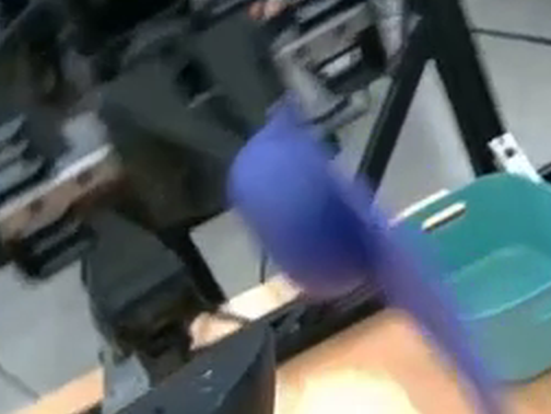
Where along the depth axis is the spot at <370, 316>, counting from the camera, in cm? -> 68.4 cm
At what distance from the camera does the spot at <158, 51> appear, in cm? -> 28.0 cm
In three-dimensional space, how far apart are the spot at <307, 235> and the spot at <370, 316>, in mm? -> 526 mm
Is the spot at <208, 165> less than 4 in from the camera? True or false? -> false
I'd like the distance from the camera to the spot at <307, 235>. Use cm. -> 17.5 cm
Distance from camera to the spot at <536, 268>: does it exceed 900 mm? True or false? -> false
